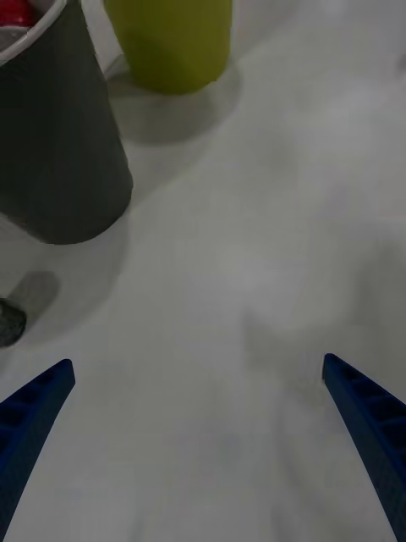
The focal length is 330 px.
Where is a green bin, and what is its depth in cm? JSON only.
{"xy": [170, 43], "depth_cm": 41.6}
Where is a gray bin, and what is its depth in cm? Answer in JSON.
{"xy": [50, 152], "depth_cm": 27.2}
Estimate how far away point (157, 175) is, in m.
0.437
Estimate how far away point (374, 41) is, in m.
0.496
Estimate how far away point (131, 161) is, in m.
0.450
